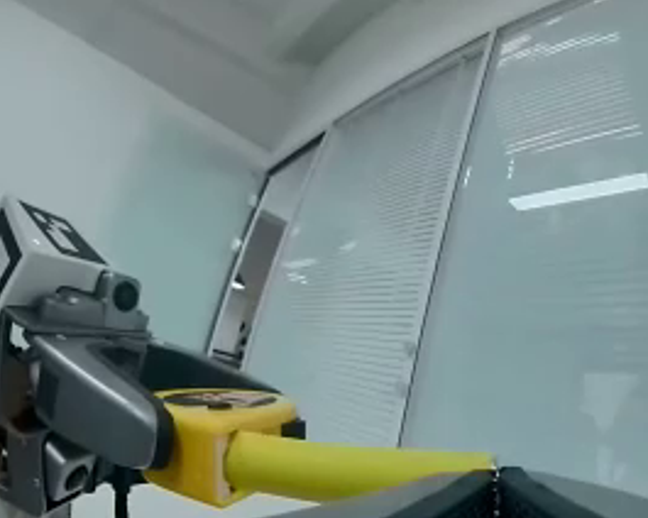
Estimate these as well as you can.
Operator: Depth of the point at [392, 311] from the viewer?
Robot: roughly 99.4cm
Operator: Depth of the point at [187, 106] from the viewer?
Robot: roughly 270.8cm
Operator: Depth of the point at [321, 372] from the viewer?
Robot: roughly 118.8cm
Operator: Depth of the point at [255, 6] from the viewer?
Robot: roughly 284.6cm
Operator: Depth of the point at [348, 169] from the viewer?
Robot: roughly 163.7cm
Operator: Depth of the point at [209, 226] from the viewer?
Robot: roughly 267.5cm
